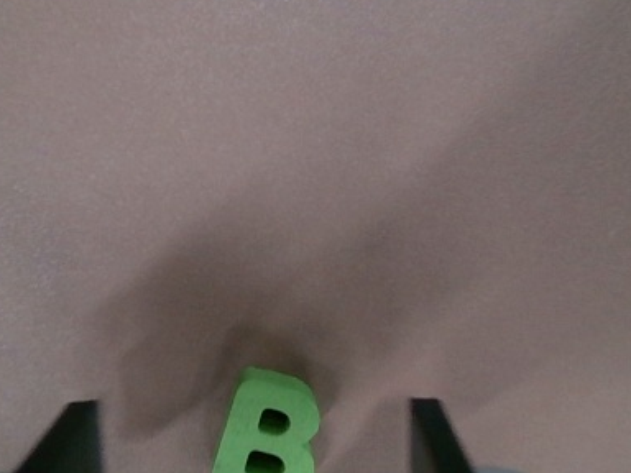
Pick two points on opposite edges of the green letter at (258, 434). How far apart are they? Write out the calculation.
Actual size ≈ 2.2 cm
Endpoints: (225, 426), (309, 447)
Size in pixels = √((309 - 225)² + (447 - 426)²) = 87 px
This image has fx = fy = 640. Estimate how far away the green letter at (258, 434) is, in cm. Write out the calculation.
Depth = focal length · actual size / size in pixels = 640 · 2.2 / 87 = 16.2 cm
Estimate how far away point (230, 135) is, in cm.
15.4
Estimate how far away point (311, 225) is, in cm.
15.8
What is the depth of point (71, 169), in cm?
15.3
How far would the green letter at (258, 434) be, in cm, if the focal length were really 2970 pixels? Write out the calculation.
Depth = focal length · actual size / size in pixels = 2970 · 2.2 / 87 = 75.1 cm
